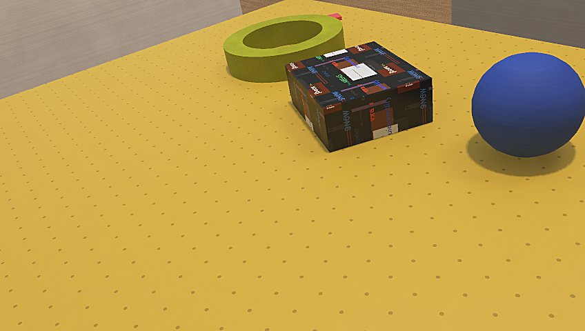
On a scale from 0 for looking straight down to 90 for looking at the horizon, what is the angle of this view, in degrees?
58
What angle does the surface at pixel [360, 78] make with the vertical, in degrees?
90
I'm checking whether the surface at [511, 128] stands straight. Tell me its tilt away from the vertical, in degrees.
0
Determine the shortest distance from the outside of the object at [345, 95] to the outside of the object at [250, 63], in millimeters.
45
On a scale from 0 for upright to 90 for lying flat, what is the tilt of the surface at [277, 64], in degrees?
0
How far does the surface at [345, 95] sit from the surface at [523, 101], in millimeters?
105
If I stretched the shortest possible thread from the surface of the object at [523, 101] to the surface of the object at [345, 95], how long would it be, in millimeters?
33
